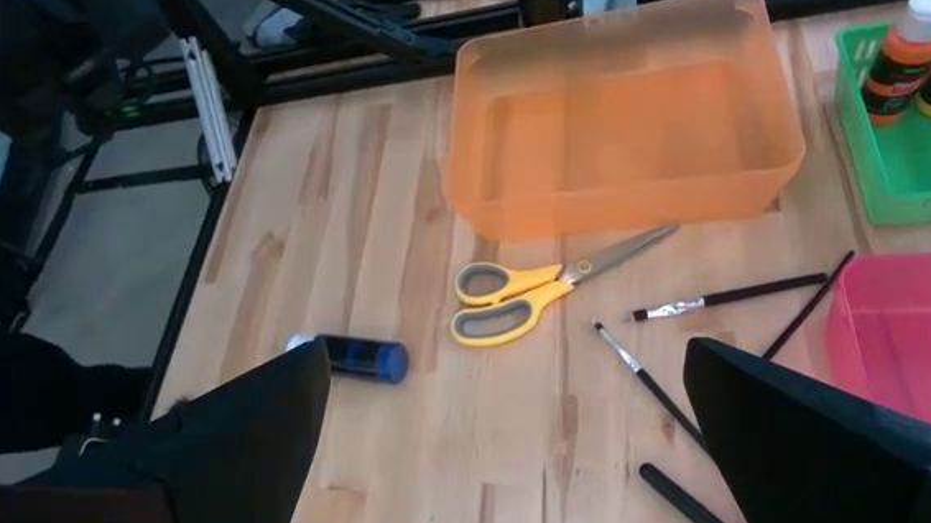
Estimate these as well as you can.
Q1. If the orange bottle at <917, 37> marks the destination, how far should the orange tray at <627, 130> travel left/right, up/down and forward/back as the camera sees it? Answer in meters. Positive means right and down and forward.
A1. [+0.148, -0.024, -0.136]

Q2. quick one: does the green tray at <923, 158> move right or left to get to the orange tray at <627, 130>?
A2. left

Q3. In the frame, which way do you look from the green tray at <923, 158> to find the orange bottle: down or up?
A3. up

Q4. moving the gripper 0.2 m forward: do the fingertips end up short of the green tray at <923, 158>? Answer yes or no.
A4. Yes.

